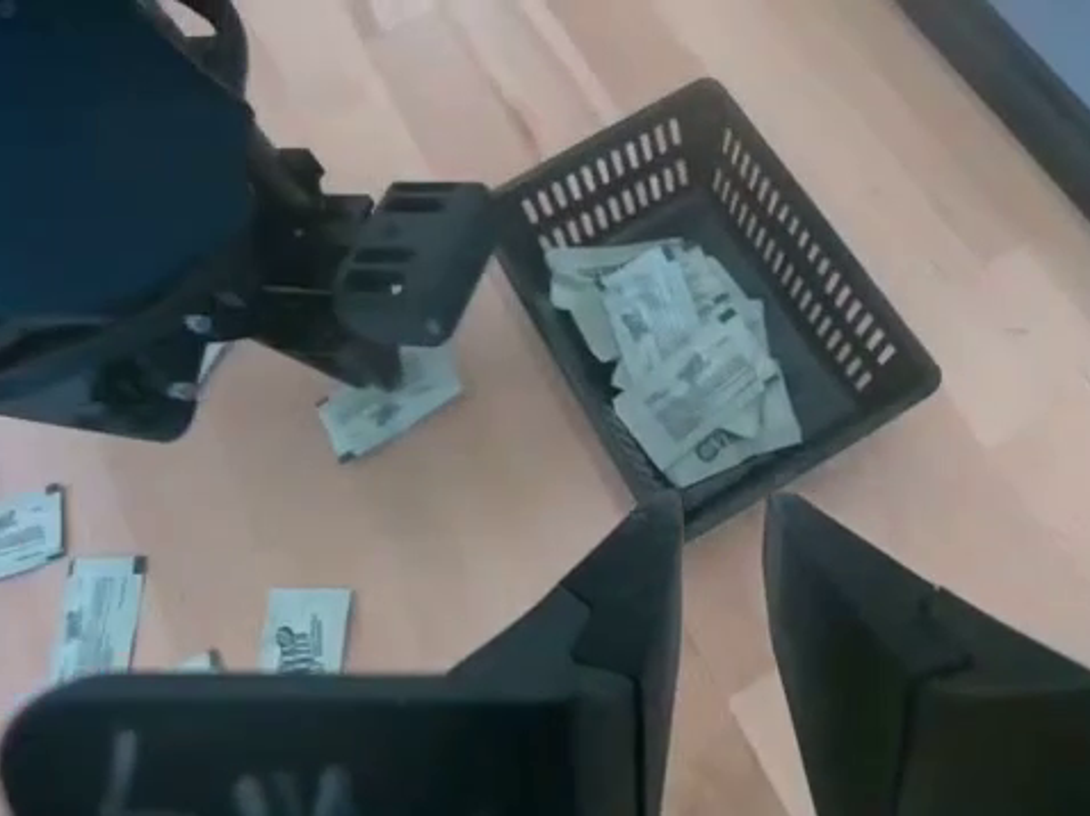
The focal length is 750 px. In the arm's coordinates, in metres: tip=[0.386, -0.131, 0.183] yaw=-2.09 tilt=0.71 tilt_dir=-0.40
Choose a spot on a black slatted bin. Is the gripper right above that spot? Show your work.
Black slatted bin: pixel (676, 174)
Where the gripper would land: (719, 625)
Error right in the image ≈ -0.014 m
Error up in the image ≈ 0.190 m
Image right, in the arm's axes = (cos(yaw), sin(yaw)) = (cos(-2.09), sin(-2.09)) = (-0.496, -0.868)
Image up, in the arm's axes = (-sin(yaw), cos(yaw)) = (0.868, -0.496)
Move = error right × image right + error up × image up = -0.014 × (-0.496, -0.868) + 0.190 × (0.868, -0.496) = (0.172, -0.082) m
New position = tip + move = (0.386, -0.131) + (0.172, -0.082) = (0.558, -0.213) m
Distance to move = √(0.172² + (-0.082)²) = 0.191 m
Lined up (within 0.02 m)? 0.191 ≥ 0.02, so no
